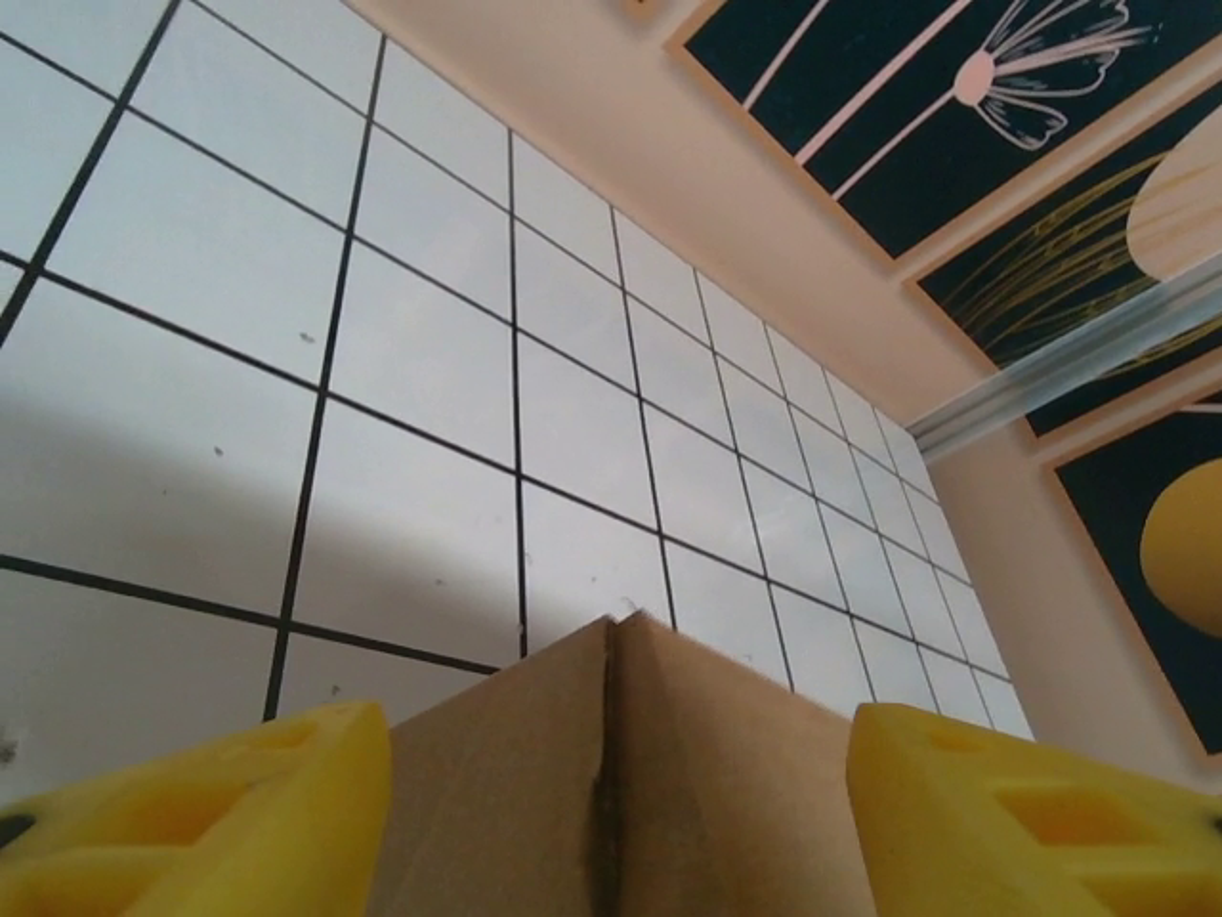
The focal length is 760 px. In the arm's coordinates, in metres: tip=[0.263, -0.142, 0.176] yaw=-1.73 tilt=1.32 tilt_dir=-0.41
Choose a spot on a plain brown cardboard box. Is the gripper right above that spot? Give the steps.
Plain brown cardboard box: at (631, 774)
Spot straight below the gripper: (497, 789)
Error right in the image: about 0.012 m
Error up in the image: about 0.001 m
Image right, in the arm's axes = (cos(yaw), sin(yaw)) = (cos(-1.73), sin(-1.73)) = (-0.159, -0.987)
Image up, in the arm's axes = (-sin(yaw), cos(yaw)) = (0.987, -0.159)
Move = error right * image right + error up * image up = 0.012 * (-0.159, -0.987) + 0.001 * (0.987, -0.159) = (-0.001, -0.012) m
Target = tip + move = (0.263, -0.142) + (-0.001, -0.012) = (0.262, -0.154) m
Distance to move = sqrt((-0.001)^2 + (-0.012)^2) = 0.012 m
Lined up (within 0.02 m)? 0.012 < 0.02, so yes
